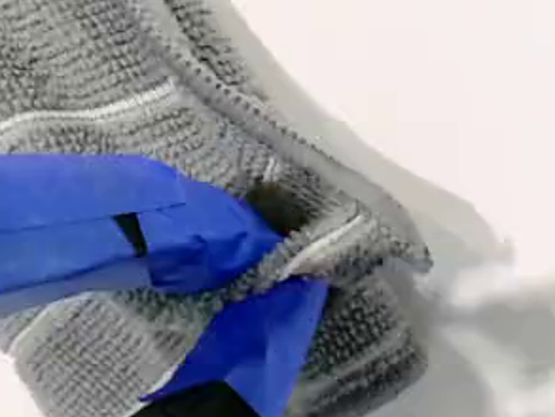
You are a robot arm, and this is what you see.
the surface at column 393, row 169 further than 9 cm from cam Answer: yes
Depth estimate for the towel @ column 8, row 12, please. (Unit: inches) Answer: 6.3 in
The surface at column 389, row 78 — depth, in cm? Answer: 15.2 cm
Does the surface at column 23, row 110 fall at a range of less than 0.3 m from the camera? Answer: yes
